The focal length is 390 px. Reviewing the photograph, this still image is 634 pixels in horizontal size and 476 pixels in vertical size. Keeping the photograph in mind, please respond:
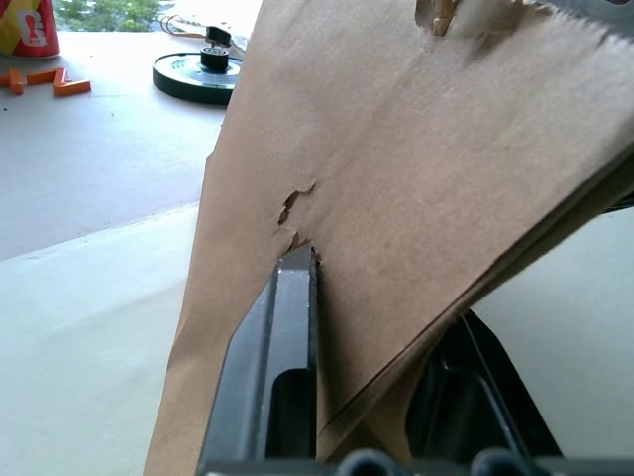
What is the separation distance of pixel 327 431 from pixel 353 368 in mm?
14

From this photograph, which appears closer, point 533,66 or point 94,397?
point 533,66

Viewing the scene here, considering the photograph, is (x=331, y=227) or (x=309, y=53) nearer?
(x=331, y=227)

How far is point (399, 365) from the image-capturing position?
0.213 ft

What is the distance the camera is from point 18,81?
35.4 cm

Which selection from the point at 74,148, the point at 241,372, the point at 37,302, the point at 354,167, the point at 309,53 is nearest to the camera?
the point at 241,372

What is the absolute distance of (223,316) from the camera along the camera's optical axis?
0.392ft

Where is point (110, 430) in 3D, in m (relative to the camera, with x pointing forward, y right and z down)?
(0.136, -0.073, 0.066)

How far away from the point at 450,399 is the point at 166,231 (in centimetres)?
20.5

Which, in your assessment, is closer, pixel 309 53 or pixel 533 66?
pixel 533 66

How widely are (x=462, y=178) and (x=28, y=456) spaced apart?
0.156 m

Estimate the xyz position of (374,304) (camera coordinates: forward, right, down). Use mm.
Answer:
(71, 10, 11)

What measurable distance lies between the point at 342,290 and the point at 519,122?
4.4cm

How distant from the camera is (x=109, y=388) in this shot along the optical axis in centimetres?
14.9

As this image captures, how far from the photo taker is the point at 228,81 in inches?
16.03

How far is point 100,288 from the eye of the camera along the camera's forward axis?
19.1cm

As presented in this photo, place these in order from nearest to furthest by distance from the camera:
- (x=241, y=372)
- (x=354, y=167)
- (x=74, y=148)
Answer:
(x=241, y=372)
(x=354, y=167)
(x=74, y=148)

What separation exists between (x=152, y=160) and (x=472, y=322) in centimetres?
28.3

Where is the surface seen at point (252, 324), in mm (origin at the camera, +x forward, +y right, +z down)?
(67, -11, 14)

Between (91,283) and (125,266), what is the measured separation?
1.8 cm

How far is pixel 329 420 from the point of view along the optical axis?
0.074 meters

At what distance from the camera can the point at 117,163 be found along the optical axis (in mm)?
285

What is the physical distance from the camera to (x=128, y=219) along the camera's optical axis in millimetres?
236
